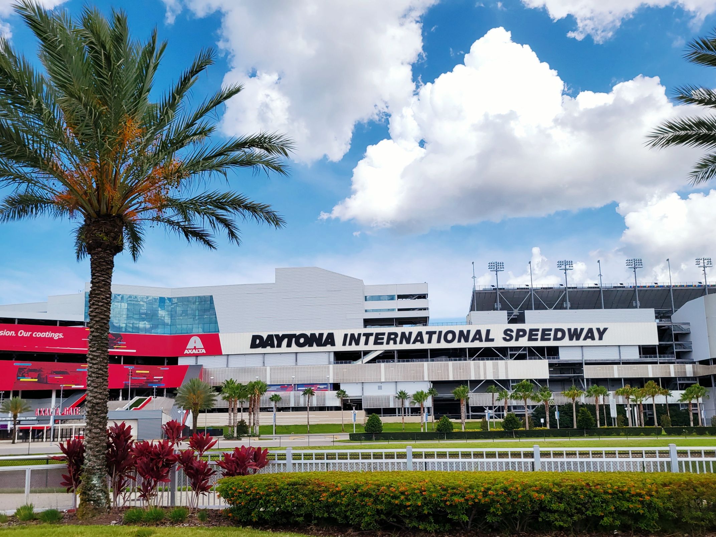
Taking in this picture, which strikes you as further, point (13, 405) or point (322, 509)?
point (13, 405)

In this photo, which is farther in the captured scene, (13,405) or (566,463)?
(13,405)

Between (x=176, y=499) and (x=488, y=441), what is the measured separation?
131 ft

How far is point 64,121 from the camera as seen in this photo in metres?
15.3

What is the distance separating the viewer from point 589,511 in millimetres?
11417

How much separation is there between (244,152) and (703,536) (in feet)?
47.3

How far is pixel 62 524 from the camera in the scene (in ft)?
42.1

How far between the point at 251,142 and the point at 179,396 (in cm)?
5568

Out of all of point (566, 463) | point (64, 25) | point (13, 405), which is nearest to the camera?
point (64, 25)

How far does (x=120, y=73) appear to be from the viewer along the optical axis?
48.6 feet

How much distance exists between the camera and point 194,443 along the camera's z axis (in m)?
14.5

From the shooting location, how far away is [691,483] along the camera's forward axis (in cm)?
1165

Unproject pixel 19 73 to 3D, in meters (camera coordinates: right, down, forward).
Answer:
(-8.11, -4.68, 14.46)

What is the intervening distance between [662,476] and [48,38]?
16.8 m

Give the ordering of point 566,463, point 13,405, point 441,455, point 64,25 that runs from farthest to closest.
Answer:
point 13,405
point 441,455
point 566,463
point 64,25

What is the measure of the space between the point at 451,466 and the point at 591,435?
135 feet

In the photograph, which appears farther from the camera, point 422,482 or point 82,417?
point 82,417

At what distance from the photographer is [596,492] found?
37.8 ft

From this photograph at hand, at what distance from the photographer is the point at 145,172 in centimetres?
1582

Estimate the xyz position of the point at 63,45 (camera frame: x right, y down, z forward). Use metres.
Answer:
(-6.96, -5.26, 14.27)

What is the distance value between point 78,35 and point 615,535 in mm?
16498

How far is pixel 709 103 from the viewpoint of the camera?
2021cm

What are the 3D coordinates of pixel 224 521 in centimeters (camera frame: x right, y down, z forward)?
(-290, 548, 1313)
